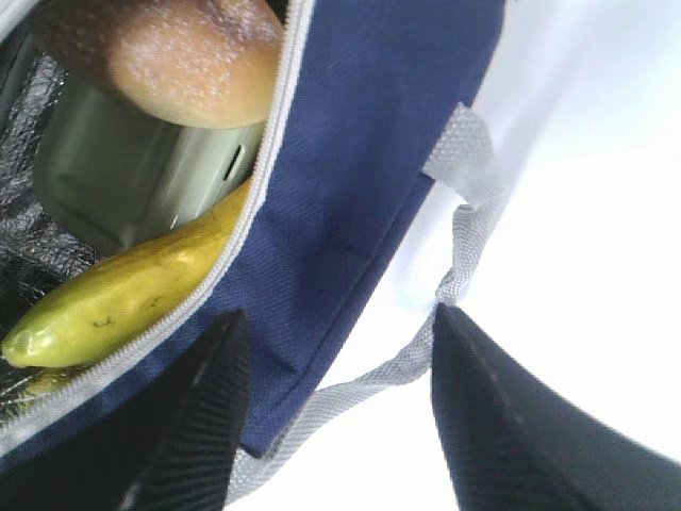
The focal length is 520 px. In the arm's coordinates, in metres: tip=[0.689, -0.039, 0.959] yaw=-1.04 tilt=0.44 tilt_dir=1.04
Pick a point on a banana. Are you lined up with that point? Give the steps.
Banana: at (98, 311)
Spot straight below the gripper: (401, 267)
Error right in the picture ≈ -0.112 m
Error up in the picture ≈ -0.009 m
Picture right, in the arm's axes = (cos(yaw), sin(yaw)) = (cos(-1.04), sin(-1.04)) = (0.506, -0.862)
Picture up, in the arm's axes = (-sin(yaw), cos(yaw)) = (0.862, 0.506)
Move = error right · picture right + error up · picture up = -0.112 · (0.506, -0.862) + (-0.009) · (0.862, 0.506) = (-0.064, 0.092) m
Target = tip + move = (0.689, -0.039) + (-0.064, 0.092) = (0.625, 0.053) m
Distance to move = √((-0.064)² + 0.092²) = 0.112 m
Lined up (within 0.02 m)? 0.112 ≥ 0.02, so no
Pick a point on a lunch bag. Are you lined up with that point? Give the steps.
Lunch bag: at (185, 421)
Spot straight below the gripper: (401, 267)
Error right in the picture ≈ -0.013 m
Error up in the picture ≈ 0.000 m
Picture right, in the arm's axes = (cos(yaw), sin(yaw)) = (cos(-1.04), sin(-1.04)) = (0.506, -0.862)
Picture up, in the arm's axes = (-sin(yaw), cos(yaw)) = (0.862, 0.506)
Move = error right · picture right + error up · picture up = -0.013 · (0.506, -0.862) + 0.000 · (0.862, 0.506) = (-0.007, 0.011) m
Target = tip + move = (0.689, -0.039) + (-0.007, 0.011) = (0.682, -0.028) m
Distance to move = √((-0.007)² + 0.011²) = 0.013 m
Lined up (within 0.02 m)? 0.013 < 0.02, so yes
